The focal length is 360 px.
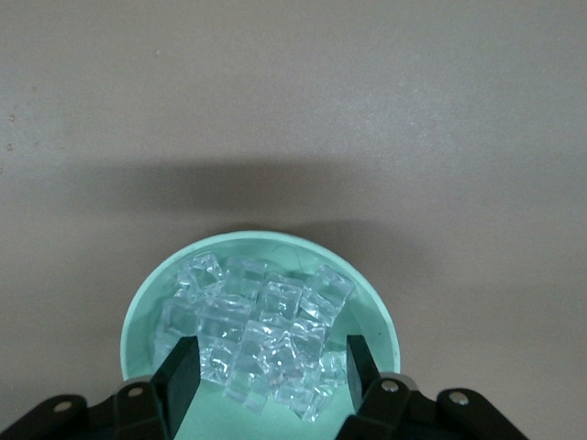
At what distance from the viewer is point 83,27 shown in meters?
0.19

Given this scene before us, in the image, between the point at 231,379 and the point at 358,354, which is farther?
the point at 231,379

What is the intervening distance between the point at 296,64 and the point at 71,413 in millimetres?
180

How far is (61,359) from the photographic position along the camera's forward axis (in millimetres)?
234

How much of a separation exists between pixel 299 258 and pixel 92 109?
146 mm

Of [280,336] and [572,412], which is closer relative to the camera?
[280,336]

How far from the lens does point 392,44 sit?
189mm

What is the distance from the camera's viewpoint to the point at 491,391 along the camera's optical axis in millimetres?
225

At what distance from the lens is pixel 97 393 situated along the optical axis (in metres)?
0.24

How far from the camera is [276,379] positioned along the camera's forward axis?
0.20 metres

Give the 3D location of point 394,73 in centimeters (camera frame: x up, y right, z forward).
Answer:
(8.0, 5.4, 19.1)

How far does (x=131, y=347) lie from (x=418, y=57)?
211mm

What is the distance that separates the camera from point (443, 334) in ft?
0.72

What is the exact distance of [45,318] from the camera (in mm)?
229

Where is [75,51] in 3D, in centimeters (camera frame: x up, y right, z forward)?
(9.5, -12.3, 19.6)

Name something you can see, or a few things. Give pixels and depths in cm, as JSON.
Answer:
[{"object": "ice", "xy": [260, 335], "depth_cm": 19.8}]

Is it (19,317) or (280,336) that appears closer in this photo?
(280,336)
